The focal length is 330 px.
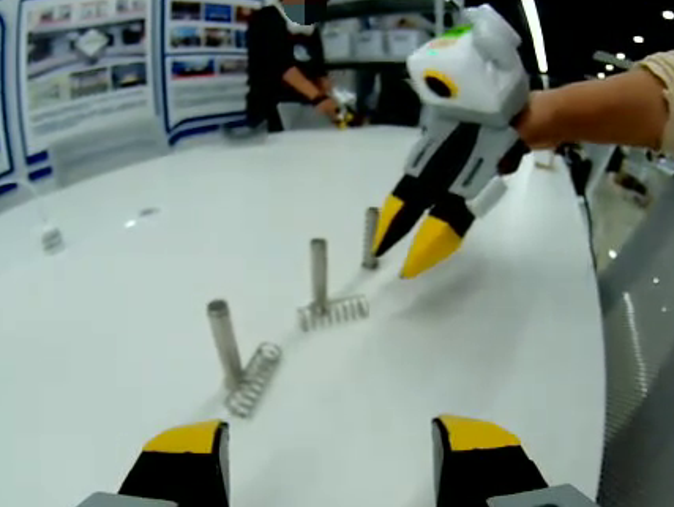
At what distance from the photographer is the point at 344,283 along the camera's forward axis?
0.952 feet

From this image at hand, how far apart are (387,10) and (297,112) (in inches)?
69.95

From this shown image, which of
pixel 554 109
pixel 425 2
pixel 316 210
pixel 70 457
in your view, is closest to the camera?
pixel 70 457

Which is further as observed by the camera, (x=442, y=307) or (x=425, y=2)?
(x=425, y=2)

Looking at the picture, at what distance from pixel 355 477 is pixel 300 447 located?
0.033m

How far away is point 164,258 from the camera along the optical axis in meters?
0.329

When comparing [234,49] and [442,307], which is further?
[234,49]

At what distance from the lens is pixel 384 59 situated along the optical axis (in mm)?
2336

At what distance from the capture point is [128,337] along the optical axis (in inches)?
8.40

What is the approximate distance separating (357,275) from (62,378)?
0.856 feet

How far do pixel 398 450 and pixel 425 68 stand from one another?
0.232 metres

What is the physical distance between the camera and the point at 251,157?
0.862 meters

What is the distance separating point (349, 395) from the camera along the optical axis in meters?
0.180

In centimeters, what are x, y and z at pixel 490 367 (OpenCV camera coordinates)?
(10.2, 7.4, 19.6)

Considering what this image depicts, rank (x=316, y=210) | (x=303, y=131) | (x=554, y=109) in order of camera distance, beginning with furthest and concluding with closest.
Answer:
(x=303, y=131), (x=316, y=210), (x=554, y=109)

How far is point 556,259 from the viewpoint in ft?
1.097

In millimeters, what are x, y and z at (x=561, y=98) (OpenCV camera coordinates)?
(184, -127, 207)

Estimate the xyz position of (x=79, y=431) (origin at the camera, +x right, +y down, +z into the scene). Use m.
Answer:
(-0.151, 0.104, 0.132)

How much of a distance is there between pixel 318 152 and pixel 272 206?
47.2 centimetres

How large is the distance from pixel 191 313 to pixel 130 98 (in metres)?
2.142

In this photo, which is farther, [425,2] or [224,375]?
[425,2]

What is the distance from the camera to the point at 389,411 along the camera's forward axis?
6.66 inches

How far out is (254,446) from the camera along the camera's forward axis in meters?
0.147
